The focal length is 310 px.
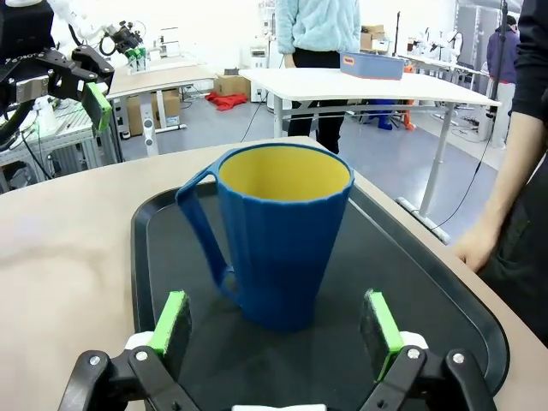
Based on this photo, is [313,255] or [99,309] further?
[99,309]

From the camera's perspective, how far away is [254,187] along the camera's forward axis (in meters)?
0.208

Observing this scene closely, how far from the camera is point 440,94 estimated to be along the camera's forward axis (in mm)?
1091

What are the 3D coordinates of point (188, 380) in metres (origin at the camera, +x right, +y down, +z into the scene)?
(-0.058, 0.112, 0.179)

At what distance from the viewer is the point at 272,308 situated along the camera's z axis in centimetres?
19.8

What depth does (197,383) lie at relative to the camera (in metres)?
0.178

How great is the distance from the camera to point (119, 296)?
0.240m

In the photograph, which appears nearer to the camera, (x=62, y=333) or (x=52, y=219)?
(x=62, y=333)

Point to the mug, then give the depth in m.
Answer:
[278, 230], 0.150 m

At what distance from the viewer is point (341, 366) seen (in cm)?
19.1

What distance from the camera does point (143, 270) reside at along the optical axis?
0.256 metres

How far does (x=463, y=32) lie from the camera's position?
4.783 m

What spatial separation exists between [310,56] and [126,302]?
1.455m

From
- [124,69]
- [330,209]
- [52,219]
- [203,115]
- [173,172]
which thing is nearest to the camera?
[330,209]

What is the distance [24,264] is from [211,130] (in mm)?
2963

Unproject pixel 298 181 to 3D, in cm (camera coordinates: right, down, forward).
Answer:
(1.6, -2.2, 21.0)

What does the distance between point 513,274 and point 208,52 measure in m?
4.454

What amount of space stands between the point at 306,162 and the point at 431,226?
183.5cm
